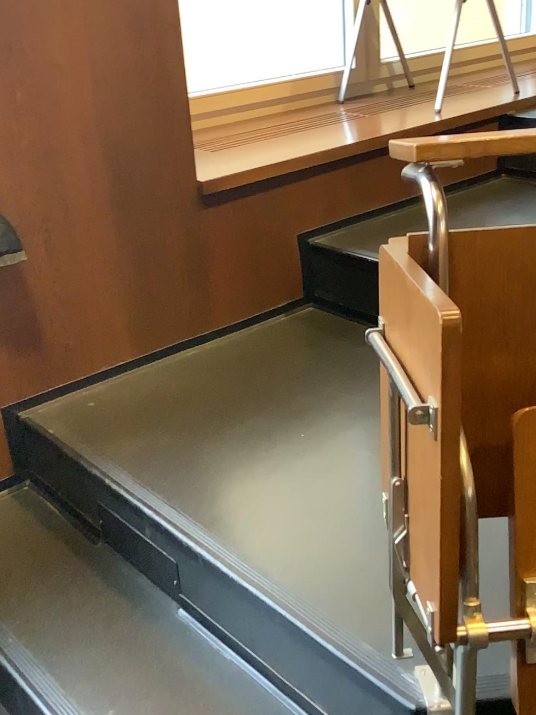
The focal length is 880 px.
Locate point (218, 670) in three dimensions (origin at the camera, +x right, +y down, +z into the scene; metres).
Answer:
(-0.09, 0.56, 1.63)

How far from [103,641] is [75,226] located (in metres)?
0.97

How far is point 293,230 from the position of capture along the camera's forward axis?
8.68 ft

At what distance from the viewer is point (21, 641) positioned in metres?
1.74

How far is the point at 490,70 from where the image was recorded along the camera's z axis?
379cm

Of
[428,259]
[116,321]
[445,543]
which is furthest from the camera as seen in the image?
[116,321]

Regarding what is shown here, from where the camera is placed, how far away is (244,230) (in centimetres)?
251

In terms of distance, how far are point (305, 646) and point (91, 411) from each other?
3.10 feet

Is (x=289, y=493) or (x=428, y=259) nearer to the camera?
(x=428, y=259)

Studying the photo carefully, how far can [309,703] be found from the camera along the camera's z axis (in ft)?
4.91

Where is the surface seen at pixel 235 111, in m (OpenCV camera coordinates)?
(-0.12, -0.89, 3.12)

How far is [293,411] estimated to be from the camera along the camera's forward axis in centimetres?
214

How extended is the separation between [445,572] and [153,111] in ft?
5.06

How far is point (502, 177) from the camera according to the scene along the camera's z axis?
129 inches

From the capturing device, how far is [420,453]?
98 cm

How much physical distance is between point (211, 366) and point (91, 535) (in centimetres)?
61

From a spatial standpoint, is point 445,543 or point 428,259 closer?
point 445,543

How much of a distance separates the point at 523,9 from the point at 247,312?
253 cm

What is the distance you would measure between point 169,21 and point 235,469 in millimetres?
1120

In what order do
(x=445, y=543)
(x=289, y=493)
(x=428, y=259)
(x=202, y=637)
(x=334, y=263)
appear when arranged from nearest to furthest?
(x=445, y=543), (x=428, y=259), (x=202, y=637), (x=289, y=493), (x=334, y=263)

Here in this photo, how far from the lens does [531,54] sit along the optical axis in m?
4.11

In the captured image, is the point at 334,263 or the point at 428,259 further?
the point at 334,263

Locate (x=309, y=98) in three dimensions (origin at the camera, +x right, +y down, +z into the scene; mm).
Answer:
(162, -1003, 3337)
